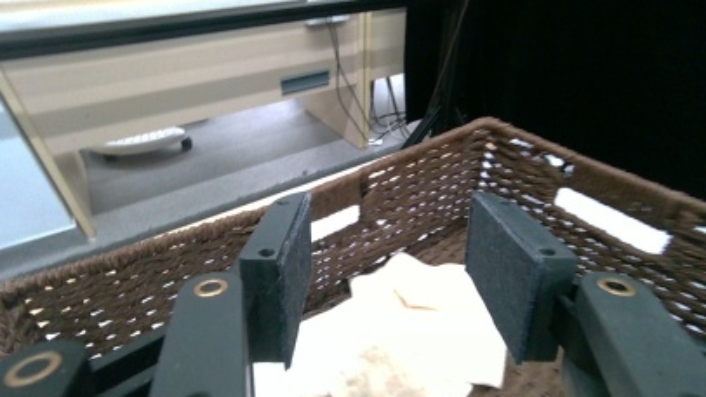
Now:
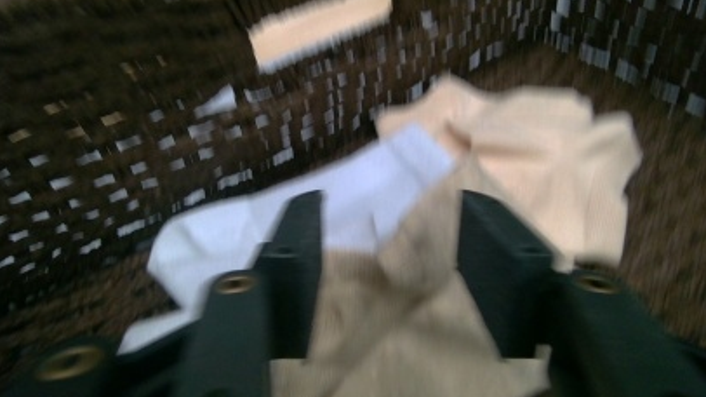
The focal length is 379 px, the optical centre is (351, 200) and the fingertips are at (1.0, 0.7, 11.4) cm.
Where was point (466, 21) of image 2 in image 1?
[411, 221]
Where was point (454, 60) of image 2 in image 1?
[406, 242]
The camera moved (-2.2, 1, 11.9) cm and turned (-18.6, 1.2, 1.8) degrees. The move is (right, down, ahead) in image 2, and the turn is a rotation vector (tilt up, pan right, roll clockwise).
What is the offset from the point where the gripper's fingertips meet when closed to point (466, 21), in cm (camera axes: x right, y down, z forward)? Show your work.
In image 1: (411, 221)
Lens distortion: small
With the camera's turn undone = (411, 221) rotated by (18.6, -1.2, -1.8) degrees = (404, 94)
Parallax in y = 94 - 21 = 73 px
Pixels from centre = 94 - 200 = -106 px
Depth = (focal length · move down - pixels from centre · move ahead) / parallax = (379 · 1 - (-106) · 11.9) / 73 = (379 - (-1261.4)) / 73 = 1640.4 / 73 = 22.5 cm
Right of the camera = (x - centre x) · depth / focal length = (466 - 351) · 22.5 / 379 = 6.8 cm
Down from the camera = (y - centre y) · depth / focal length = (21 - 200) · 22.5 / 379 = -10.6 cm
Offset = (right, down, depth) - fingertips = (6.8, -10.6, 22.5) - (1.0, 0.7, 11.4) = (5.8, -11.3, 11.1) cm
Between the fingers? no
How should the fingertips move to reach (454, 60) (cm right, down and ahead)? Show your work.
In image 1: (406, 242)
Lens distortion: small
With the camera's turn undone = (406, 242) rotated by (18.6, -1.2, -1.8) degrees = (398, 116)
Parallax in x = 398 - 454 = -56 px
Pixels from centre = 398 - 351 = 47 px
Depth = (focal length · move right - pixels from centre · move ahead) / parallax = (379 · (-2.2) - 47 · 11.9) / (-56) = (-833.8 - 559.3) / (-56) = -1393.1 / (-56) = 24.9 cm
Right of the camera = (x - centre x) · depth / focal length = (454 - 351) · 24.9 / 379 = 6.8 cm
Down from the camera = (y - centre y) · depth / focal length = (60 - 200) · 24.9 / 379 = -9.2 cm
Offset = (right, down, depth) - fingertips = (6.8, -9.2, 24.9) - (1.0, 0.7, 11.4) = (5.8, -9.9, 13.5) cm
Between the fingers? no
